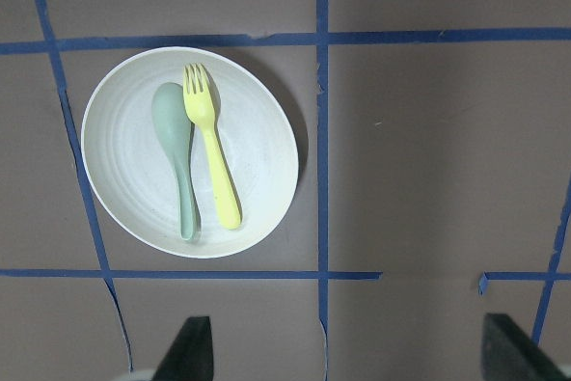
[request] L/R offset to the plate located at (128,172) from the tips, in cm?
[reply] left: 19.8 centimeters
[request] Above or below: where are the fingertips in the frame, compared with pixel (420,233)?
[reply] below
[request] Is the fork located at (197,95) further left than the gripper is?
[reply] yes
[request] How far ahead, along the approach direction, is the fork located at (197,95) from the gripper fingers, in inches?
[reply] around 10.1 inches
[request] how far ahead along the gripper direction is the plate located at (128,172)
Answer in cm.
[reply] around 28.5 centimeters
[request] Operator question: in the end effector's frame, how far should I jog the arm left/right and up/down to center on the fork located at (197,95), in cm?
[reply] left: 11.9 centimeters and up: 9.1 centimeters
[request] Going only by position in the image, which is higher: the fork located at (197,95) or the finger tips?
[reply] the fork located at (197,95)
